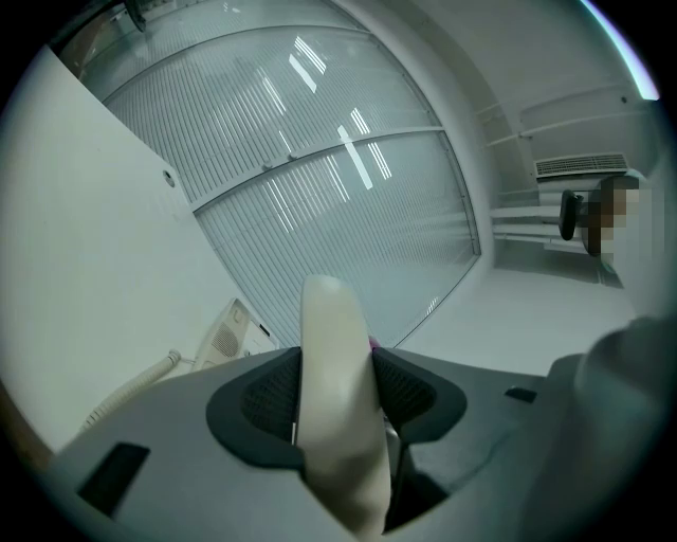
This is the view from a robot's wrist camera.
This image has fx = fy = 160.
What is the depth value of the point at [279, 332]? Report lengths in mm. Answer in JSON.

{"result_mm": 648}

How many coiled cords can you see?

One

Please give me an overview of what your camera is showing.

A fisheye view shows a grey gripper with a smooth, pale elongated object between its dark jaws. Beyond it are a white surface with a beige device and coiled cord, and a large ribbed, glassy panel reflecting bright strips of light. On the right are pale walls, a vent and a person whose face is pixelated.

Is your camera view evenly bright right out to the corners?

No, the corners fade to black around the rounded fisheye view.

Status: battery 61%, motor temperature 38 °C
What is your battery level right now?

61%

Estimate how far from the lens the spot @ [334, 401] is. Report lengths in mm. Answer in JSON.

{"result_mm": 70}

